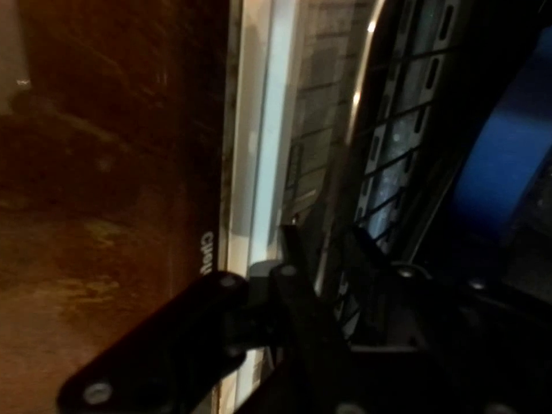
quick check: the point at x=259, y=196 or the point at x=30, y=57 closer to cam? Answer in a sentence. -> That would be the point at x=30, y=57.
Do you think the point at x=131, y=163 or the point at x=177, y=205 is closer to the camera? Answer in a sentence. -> That's the point at x=131, y=163.
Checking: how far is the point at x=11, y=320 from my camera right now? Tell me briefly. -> 5.3 inches from the camera.
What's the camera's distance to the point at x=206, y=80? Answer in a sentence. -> That's 6.4 inches.
